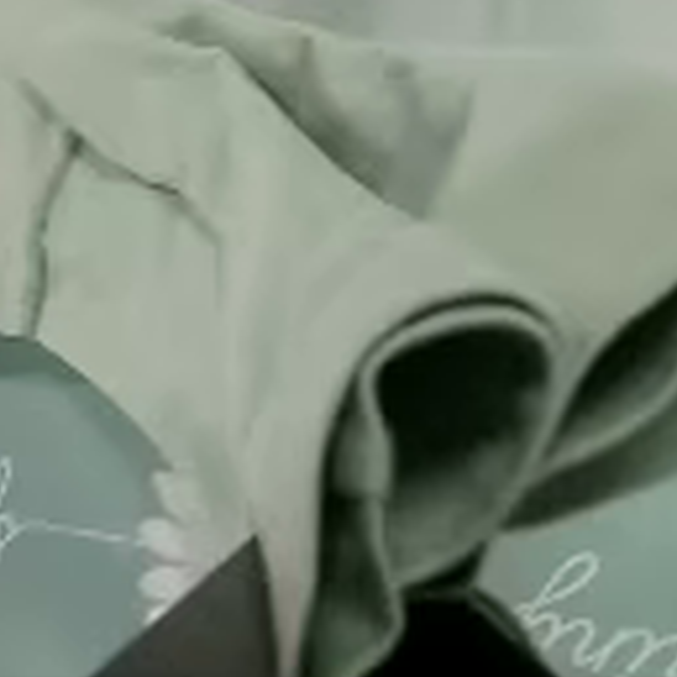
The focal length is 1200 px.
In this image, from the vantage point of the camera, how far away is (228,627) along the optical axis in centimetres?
14.6

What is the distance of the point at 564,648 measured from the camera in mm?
353

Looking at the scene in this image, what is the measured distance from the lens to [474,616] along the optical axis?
149 millimetres

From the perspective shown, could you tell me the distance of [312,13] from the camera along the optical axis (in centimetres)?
42.8

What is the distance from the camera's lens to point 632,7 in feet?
1.231

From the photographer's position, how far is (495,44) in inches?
15.62

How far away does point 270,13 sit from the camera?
43.6 centimetres
